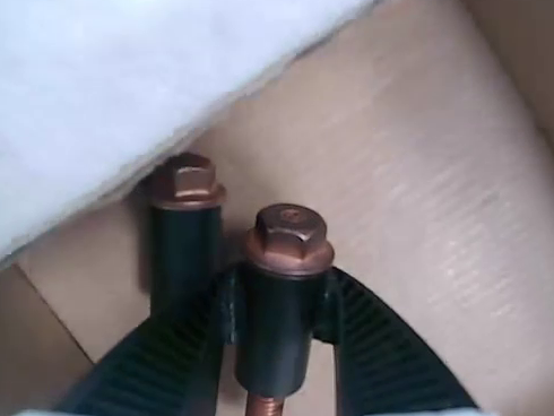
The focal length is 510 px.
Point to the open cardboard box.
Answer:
[465,224]

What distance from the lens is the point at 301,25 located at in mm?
125

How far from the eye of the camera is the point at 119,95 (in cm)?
12.8

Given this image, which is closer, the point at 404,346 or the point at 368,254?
the point at 404,346

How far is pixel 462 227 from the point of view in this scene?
14.1 centimetres

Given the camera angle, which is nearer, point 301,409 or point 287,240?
point 287,240

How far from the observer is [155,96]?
0.13 m

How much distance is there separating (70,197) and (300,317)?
6.7 cm

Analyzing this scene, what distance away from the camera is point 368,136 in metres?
0.13

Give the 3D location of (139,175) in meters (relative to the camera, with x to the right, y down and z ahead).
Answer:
(-0.035, -0.008, 0.132)

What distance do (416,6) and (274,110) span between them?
43 millimetres

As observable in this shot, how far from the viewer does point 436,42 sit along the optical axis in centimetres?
12.7

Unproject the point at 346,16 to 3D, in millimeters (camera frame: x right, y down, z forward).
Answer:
(17, -47, 125)

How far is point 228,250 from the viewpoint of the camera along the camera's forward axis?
0.14 m

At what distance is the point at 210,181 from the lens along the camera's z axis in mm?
122

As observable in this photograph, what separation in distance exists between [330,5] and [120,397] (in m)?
0.10

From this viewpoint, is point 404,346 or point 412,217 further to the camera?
point 412,217
